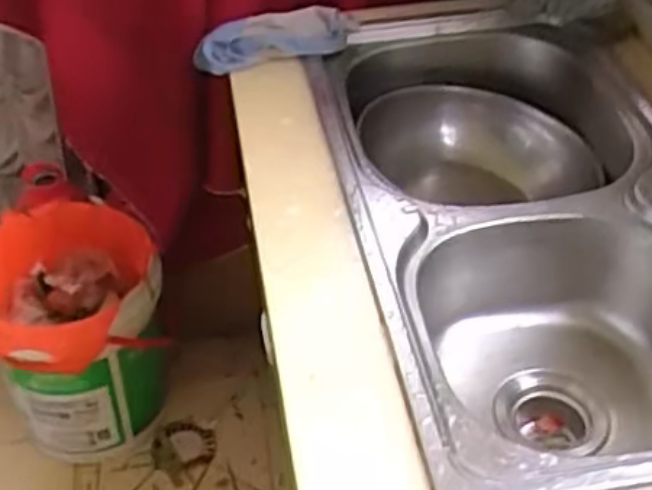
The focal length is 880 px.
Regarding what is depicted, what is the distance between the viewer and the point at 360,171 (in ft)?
3.055

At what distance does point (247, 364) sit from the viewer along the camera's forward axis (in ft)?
5.725

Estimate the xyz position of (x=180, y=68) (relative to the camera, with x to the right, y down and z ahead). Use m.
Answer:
(-0.251, -0.303, 1.514)

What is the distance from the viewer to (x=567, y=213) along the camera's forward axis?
3.010ft

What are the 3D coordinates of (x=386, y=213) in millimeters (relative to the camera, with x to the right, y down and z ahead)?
(61, -32, 893)

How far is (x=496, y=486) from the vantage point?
2.111 feet

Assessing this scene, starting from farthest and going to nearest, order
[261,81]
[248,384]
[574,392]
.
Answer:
[248,384], [261,81], [574,392]

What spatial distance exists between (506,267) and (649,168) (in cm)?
19.1

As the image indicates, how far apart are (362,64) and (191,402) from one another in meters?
0.789

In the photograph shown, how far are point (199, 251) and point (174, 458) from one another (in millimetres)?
386

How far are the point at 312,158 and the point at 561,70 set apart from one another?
439 mm

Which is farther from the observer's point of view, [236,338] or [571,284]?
[236,338]

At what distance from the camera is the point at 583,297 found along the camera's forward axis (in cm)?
93.9

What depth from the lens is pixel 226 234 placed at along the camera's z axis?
64.15 inches

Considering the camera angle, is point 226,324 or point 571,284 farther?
point 226,324

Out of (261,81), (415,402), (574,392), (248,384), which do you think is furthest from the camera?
(248,384)

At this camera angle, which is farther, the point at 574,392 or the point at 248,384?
the point at 248,384

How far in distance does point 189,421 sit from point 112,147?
538mm

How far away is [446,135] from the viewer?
46.33 inches

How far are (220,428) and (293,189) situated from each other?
32.87 inches

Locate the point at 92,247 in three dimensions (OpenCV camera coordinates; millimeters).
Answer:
(-421, 4, 1586)

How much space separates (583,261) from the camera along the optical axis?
0.927 m

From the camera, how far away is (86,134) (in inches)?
65.50
